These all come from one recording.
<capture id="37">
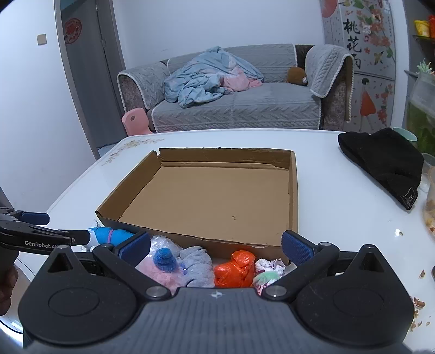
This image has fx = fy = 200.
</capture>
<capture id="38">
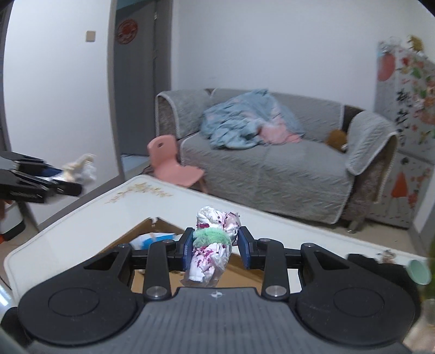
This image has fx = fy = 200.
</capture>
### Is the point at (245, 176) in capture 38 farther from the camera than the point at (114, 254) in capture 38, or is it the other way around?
point at (245, 176) in capture 38

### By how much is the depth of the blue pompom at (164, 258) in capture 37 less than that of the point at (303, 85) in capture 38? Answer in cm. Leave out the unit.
124.4

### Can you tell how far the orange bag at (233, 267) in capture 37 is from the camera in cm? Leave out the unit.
19.9

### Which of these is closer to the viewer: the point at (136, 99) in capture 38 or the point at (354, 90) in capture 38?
point at (354, 90) in capture 38

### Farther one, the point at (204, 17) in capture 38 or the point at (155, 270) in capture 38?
point at (204, 17) in capture 38

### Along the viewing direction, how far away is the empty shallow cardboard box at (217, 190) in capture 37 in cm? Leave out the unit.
37.9

